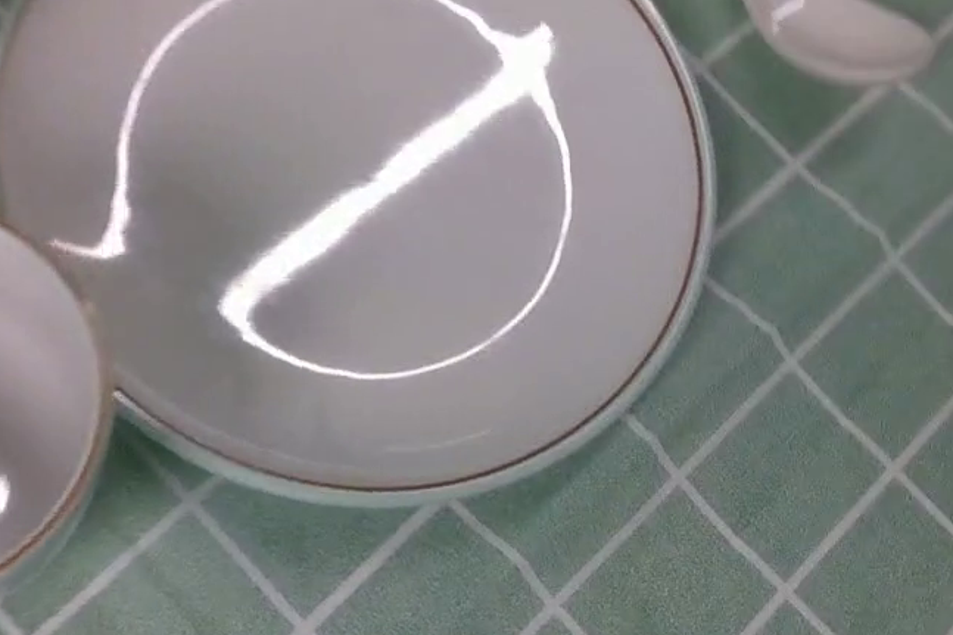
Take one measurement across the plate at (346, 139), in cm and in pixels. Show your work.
Actual size ~ 17.8 cm
Opposite edges: (0, 203), (712, 203)
Apparent size = 712 - 0 = 712 px
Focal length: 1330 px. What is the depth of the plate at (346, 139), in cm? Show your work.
Depth = focal length * actual size / apparent size = 1330 * 17.8 / 712 = 33.2 cm
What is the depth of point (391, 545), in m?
0.323
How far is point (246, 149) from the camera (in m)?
0.337
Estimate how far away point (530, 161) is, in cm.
35.4
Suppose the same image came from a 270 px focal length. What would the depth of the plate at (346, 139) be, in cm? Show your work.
Depth = focal length * actual size / apparent size = 270 * 17.8 / 712 = 6.8 cm
